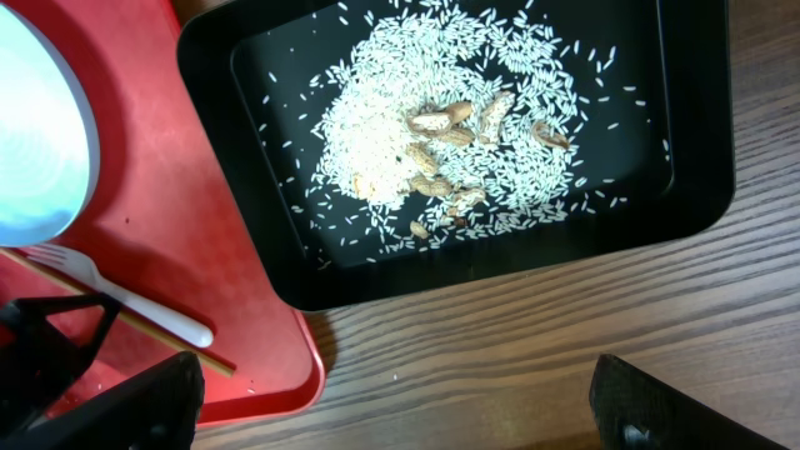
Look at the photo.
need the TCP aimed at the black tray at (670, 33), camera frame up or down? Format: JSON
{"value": "up"}
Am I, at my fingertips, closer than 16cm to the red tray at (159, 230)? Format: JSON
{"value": false}
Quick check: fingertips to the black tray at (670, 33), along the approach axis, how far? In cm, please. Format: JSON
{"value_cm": 16.5}
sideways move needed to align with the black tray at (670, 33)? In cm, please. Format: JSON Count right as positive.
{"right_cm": 14.5}
